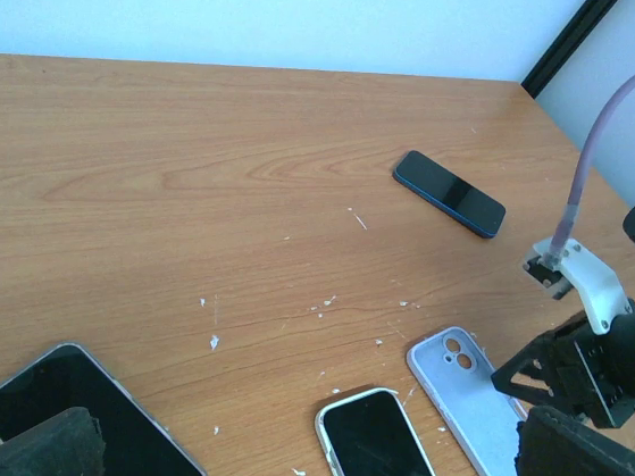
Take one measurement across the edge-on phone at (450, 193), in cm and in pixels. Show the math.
Physical size ≈ 14.5 cm
Opposite edges: (401, 160), (498, 225)
Size in pixels = √((498 - 401)² + (225 - 160)²) = 117 px
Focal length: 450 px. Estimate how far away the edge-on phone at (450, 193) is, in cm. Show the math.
Depth = focal length · physical size / size in pixels = 450 · 14.5 / 117 = 55.8 cm
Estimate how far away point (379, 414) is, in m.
0.36
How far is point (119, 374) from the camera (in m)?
0.33
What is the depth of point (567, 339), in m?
0.30
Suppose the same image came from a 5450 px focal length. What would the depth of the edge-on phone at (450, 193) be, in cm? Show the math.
Depth = focal length · physical size / size in pixels = 5450 · 14.5 / 117 = 675.4 cm
